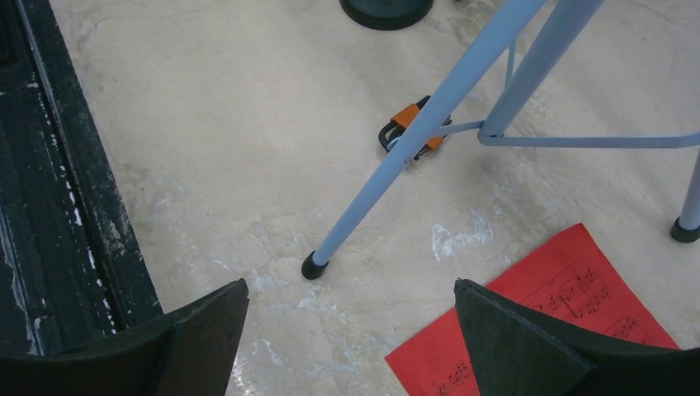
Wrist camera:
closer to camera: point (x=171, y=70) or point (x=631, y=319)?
Point (x=631, y=319) is nearer.
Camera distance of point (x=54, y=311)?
Somewhere near 30.7 centimetres.
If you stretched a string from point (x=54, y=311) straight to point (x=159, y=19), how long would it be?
Just about 32.2 centimetres.
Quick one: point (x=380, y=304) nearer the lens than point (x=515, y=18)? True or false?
false
